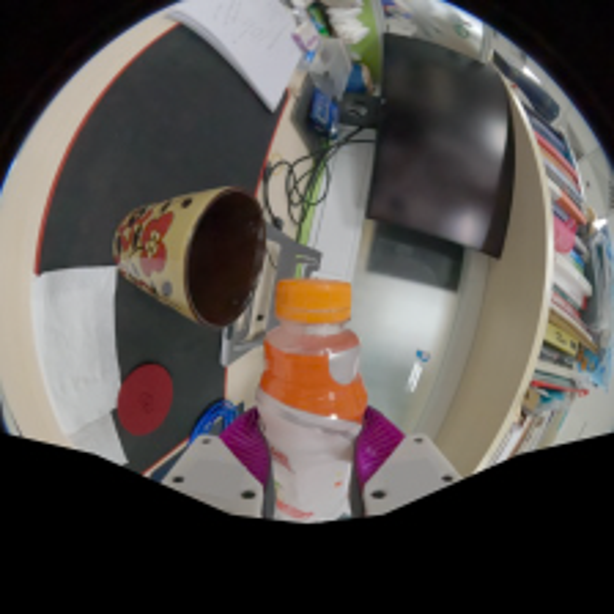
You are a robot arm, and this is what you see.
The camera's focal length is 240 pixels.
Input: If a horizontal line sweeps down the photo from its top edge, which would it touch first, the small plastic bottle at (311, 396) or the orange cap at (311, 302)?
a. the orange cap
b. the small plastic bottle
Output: a
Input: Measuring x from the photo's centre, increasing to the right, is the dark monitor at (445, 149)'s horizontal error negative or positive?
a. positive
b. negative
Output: a
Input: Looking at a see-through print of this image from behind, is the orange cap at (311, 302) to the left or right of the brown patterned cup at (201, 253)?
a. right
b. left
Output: b
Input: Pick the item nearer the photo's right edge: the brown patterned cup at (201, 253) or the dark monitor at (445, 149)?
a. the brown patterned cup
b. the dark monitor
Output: b
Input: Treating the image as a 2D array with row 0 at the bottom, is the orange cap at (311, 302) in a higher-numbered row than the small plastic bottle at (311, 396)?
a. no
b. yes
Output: b
